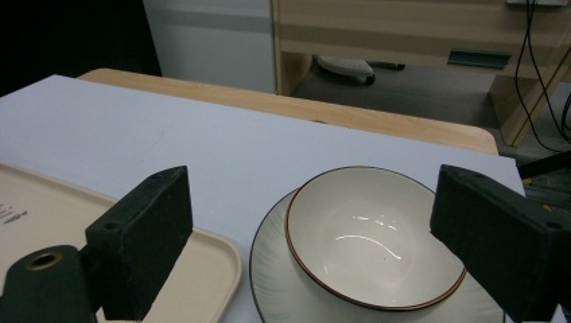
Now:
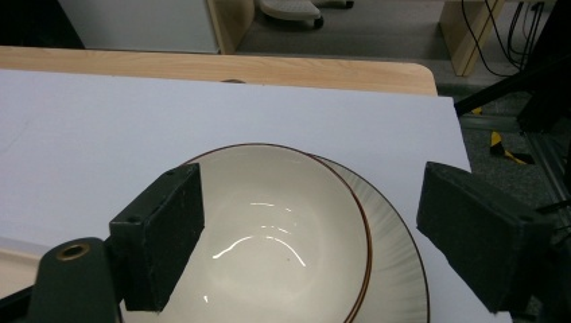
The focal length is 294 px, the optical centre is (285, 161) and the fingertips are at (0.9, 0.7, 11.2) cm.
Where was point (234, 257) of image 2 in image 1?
[342, 250]
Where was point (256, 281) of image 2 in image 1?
[360, 270]
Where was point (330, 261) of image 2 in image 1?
[422, 262]
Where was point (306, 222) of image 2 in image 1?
[401, 232]
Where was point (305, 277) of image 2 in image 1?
[399, 273]
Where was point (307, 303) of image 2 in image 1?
[402, 291]
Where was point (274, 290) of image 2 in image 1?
[374, 278]
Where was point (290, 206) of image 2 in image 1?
[388, 218]
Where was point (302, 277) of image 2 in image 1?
[397, 272]
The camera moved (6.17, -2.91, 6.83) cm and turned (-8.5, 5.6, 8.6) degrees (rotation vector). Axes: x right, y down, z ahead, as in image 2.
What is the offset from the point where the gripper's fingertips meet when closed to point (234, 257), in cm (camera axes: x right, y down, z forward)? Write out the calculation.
In image 1: (342, 250)
Lens distortion: small
Without the rotation = (342, 250) rotated by (8.5, -5.6, -8.6) degrees = (320, 196)
Shift in x = 320 − 234 = 86 px
Pixels from centre = 320 − 285 = 35 px
Depth = (focal length × move right − pixels from centre × move ahead) / shift = (294 × 6.17 − 35 × 6.83) / 86 = (1813.98 − 239.05) / 86 = 1574.93 / 86 = 18.3 cm
Right of the camera = (x − centre x) × depth / focal length = (234 − 285) × 18.3 / 294 = -3.2 cm
Down from the camera = (y − centre y) × depth / focal length = (257 − 161) × 18.3 / 294 = 6.0 cm
From the fingertips = (right, down, depth) − fingertips = (-3.2, 6.0, 18.3) − (0.9, 0.7, 11.2) = (-4.1, 5.3, 7.1) cm
Between the fingers? no
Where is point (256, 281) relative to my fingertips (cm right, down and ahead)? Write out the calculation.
In image 1: (360, 270)
Lens distortion: small
Without the rotation = (360, 270) rotated by (8.5, -5.6, -8.6) degrees = (339, 212)
Shift in x = 339 − 256 = 83 px
Pixels from centre = 339 − 285 = 54 px
Depth = (focal length × move right − pixels from centre × move ahead) / shift = (294 × 6.17 − 54 × 6.83) / 83 = (1813.98 − 368.82) / 83 = 1445.16 / 83 = 17.4 cm
Right of the camera = (x − centre x) × depth / focal length = (256 − 285) × 17.4 / 294 = -1.7 cm
Down from the camera = (y − centre y) × depth / focal length = (281 − 161) × 17.4 / 294 = 7.1 cm
From the fingertips = (right, down, depth) − fingertips = (-1.7, 7.1, 17.4) − (0.9, 0.7, 11.2) = (-2.6, 6.4, 6.2) cm
Between the fingers? no
